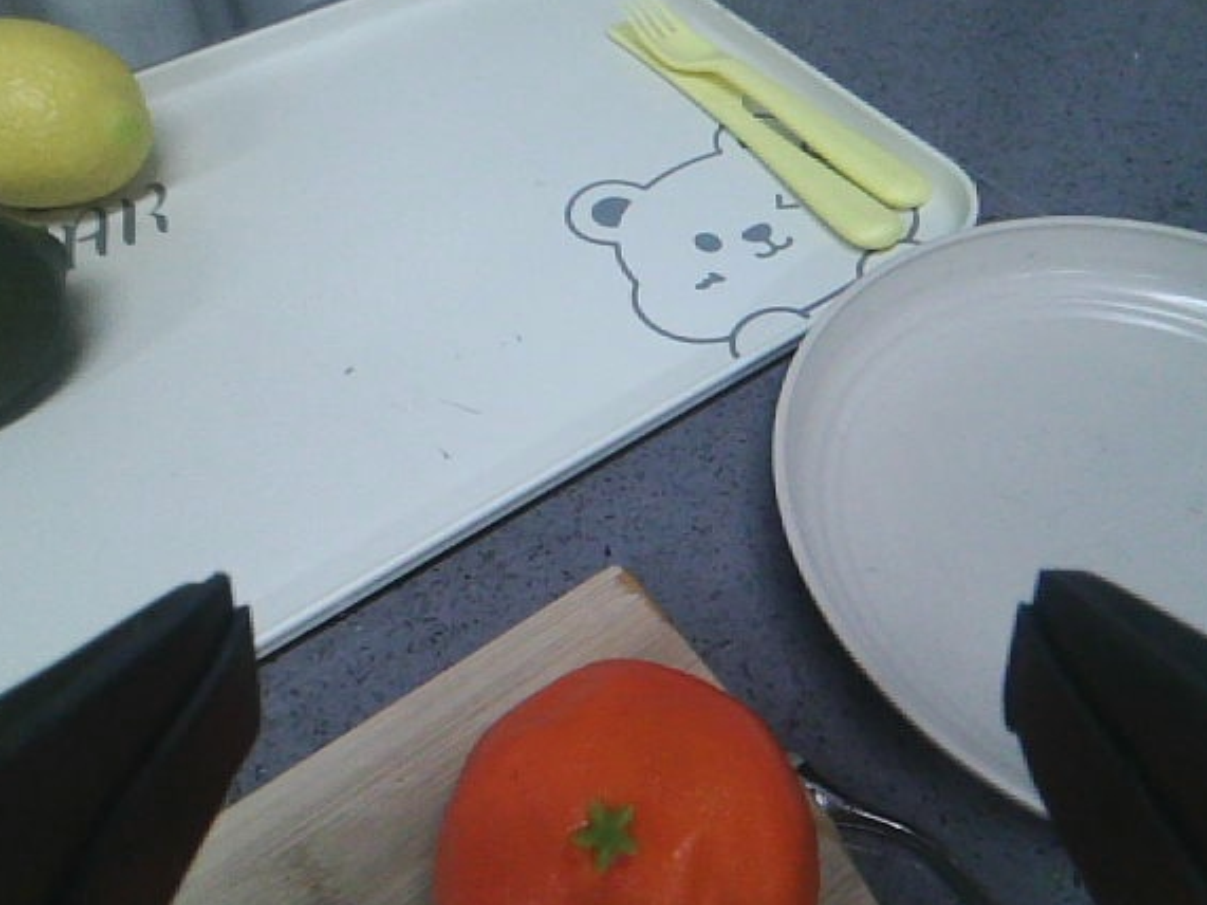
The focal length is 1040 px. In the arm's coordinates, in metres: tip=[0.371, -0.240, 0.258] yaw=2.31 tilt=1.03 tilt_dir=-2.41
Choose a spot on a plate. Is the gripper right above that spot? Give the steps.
Plate: pixel (1043, 394)
Going straight down, the gripper lands at: (604, 872)
Offset right in the picture ≈ 0.130 m
Offset up in the picture ≈ 0.155 m
Picture right, in the arm's axes = (cos(yaw), sin(yaw)) = (cos(2.31), sin(2.31)) = (-0.674, 0.739)
Picture up, in the arm's axes = (-sin(yaw), cos(yaw)) = (-0.739, -0.674)
Move = offset right × picture right + offset up × picture up = 0.130 × (-0.674, 0.739) + 0.155 × (-0.739, -0.674) = (-0.202, -0.008) m
Goal = tip + move = (0.371, -0.240) + (-0.202, -0.008) = (0.169, -0.248) m
Distance to move = √((-0.202)² + (-0.008)²) = 0.202 m
Lined up (within 0.02 m)? 0.202 ≥ 0.02, so no
